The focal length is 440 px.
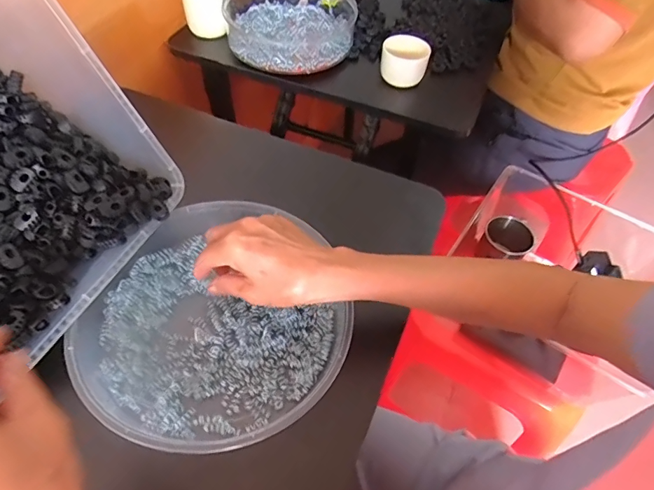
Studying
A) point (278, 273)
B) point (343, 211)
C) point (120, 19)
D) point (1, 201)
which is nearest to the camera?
point (278, 273)

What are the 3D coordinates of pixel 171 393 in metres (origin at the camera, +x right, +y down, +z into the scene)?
(-0.128, 0.122, 0.359)

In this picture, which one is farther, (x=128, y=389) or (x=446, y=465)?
(x=446, y=465)

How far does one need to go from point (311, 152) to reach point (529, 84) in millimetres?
543

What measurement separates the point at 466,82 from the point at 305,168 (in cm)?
36.1

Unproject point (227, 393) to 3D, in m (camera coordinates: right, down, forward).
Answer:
(-0.082, 0.122, 0.361)

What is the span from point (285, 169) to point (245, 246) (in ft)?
0.56

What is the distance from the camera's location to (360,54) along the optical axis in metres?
0.70

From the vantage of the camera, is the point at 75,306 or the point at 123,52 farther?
the point at 123,52

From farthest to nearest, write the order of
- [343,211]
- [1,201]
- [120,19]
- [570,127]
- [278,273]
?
[570,127] > [120,19] > [343,211] > [1,201] > [278,273]

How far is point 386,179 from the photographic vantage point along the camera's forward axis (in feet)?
1.69

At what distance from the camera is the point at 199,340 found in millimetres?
386

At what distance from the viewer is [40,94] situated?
412 mm

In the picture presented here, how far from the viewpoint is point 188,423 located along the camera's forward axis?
344mm

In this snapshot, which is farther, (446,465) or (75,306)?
(446,465)

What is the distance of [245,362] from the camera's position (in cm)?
37.4

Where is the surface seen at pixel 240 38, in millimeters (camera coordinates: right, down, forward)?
(-131, -312, 661)

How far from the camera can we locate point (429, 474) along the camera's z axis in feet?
1.59

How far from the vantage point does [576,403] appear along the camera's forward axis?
65.5 cm

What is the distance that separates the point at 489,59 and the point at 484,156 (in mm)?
192

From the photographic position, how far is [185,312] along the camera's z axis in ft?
1.32

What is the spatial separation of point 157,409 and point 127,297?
4.47 inches

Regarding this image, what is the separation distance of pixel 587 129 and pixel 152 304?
32.75 inches
